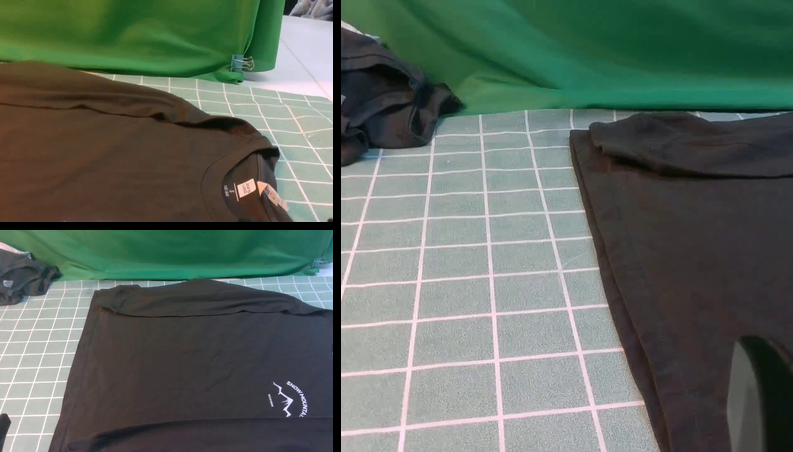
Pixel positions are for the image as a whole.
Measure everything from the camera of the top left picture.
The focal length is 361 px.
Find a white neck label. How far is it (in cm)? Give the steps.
Pixel: (246, 188)
Edge pixels: (236, 192), (255, 184)
Apparent size = √((255 − 236)² + (192 − 184)²) = 21 px
Physical size ≈ 2.4 cm
Depth = focal length × physical size ÷ apparent size = 361 × 2.4 ÷ 21 = 41.3 cm
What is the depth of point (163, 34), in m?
0.633
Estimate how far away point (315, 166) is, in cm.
49.4
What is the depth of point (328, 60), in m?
0.890
